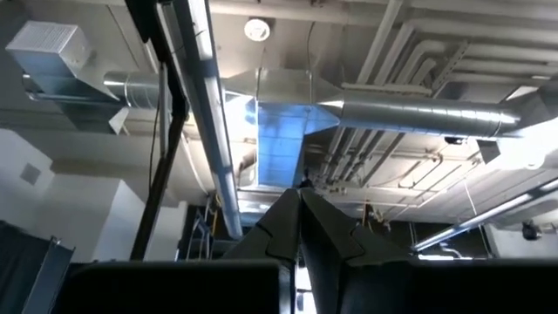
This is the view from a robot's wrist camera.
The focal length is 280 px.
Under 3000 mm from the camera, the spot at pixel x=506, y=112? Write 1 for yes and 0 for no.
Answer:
1
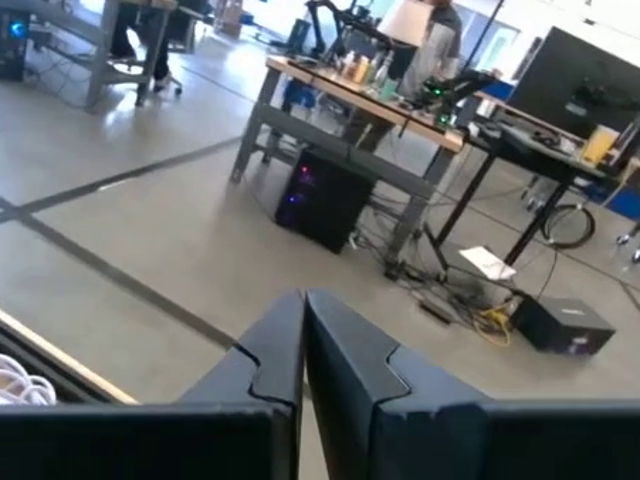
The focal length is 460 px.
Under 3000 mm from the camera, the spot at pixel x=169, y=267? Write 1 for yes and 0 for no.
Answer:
1
